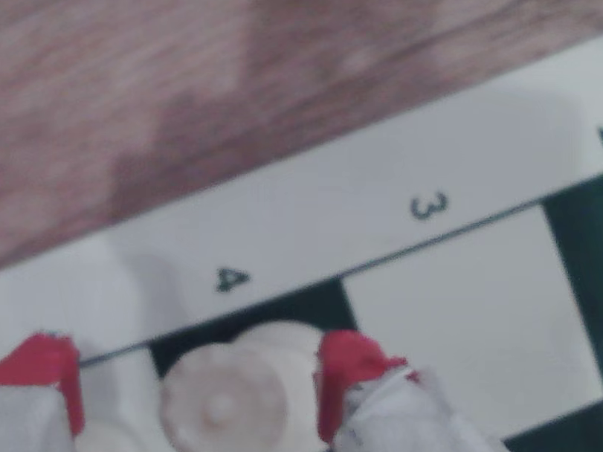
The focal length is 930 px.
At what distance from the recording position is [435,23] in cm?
16.8

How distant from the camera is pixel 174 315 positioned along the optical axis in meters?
0.167

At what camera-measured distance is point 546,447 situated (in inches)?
6.01

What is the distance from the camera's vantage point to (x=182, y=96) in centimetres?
17.3

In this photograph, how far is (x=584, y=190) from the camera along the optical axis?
0.159m

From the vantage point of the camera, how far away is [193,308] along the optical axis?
0.166 meters

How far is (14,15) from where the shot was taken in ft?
0.599

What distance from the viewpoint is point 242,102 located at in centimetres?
17.2

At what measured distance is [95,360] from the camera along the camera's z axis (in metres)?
0.168

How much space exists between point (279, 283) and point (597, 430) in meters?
0.064

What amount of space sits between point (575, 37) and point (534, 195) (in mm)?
32

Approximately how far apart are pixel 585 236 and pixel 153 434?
0.086 meters

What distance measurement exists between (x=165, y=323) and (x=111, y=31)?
0.194 feet

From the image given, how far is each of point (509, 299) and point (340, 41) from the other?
0.189 ft

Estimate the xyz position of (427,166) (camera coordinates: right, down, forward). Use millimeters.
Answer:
(23, -10, 164)

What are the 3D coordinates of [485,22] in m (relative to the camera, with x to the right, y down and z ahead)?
(0.035, -0.038, 0.167)

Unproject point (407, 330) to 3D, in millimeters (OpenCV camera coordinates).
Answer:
(19, 18, 160)

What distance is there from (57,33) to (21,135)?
0.88 inches
